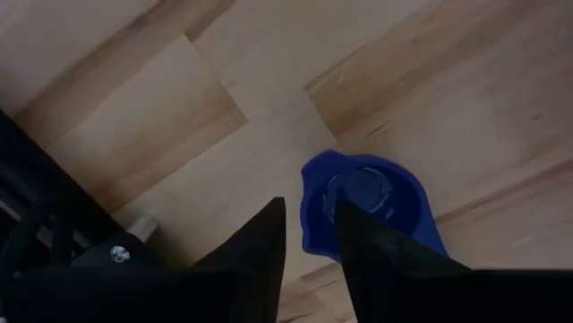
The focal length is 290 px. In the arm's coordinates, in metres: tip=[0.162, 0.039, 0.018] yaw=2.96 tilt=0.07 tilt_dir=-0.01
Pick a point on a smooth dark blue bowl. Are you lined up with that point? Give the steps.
Smooth dark blue bowl: at (379, 185)
Going straight down, the gripper lands at: (314, 197)
Offset right in the image ≈ 0.029 m
Offset up in the image ≈ 0.000 m
Image right, in the arm's axes = (cos(yaw), sin(yaw)) = (cos(2.96), sin(2.96)) = (-0.984, 0.181)
Image up, in the arm's axes = (-sin(yaw), cos(yaw)) = (-0.181, -0.984)
Move = offset right * image right + offset up * image up = 0.029 * (-0.984, 0.181) + 0.000 * (-0.181, -0.984) = (-0.029, 0.005) m
New position = tip + move = (0.162, 0.039) + (-0.029, 0.005) = (0.133, 0.044) m
Length of the move = sqrt((-0.029)^2 + 0.005^2) = 0.029 m
Lined up (within 0.02 m)? 0.029 >= 0.02, so no
